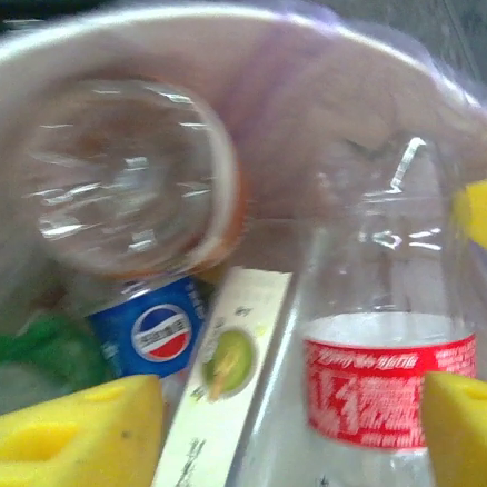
If a scanner moves across this frame right to left, which of the red-labelled bottle located at (x=389, y=388) or the Pepsi-labelled bottle located at (x=157, y=337) gets scanned earlier? Answer in JSON. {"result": "the red-labelled bottle"}
Suppose the camera were aimed squarely at the red-labelled bottle located at (x=389, y=388). Which way, right or left, should it pan to center the Pepsi-labelled bottle located at (x=157, y=337)? Answer in JSON. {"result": "left"}
